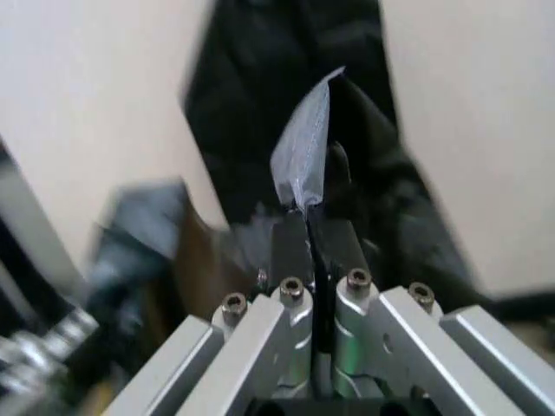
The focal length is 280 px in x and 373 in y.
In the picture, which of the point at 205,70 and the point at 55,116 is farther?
the point at 55,116

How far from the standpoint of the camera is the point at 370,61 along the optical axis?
0.343 metres

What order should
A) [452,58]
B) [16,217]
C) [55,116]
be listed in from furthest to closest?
[16,217], [55,116], [452,58]

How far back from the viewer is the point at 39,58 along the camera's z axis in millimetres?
504

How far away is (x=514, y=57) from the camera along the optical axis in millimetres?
358

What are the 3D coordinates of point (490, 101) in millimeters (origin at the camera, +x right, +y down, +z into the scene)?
(298, -111, 381)

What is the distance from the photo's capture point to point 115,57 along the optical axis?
18.65 inches

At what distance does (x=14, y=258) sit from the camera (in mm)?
945

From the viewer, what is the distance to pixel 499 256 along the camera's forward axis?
455mm

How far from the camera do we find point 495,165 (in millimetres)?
407

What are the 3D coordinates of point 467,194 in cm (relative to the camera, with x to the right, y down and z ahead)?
(30.1, -1.8, 43.1)

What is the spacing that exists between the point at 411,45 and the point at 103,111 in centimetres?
51.8

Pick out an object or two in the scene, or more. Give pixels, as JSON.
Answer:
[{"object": "bag", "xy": [303, 161]}]

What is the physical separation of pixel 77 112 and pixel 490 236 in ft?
2.429

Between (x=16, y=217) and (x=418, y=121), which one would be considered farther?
(x=16, y=217)

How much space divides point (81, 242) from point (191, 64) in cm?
43.7

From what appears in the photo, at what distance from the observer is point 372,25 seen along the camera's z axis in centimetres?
32.8

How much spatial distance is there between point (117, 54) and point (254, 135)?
26.0 cm
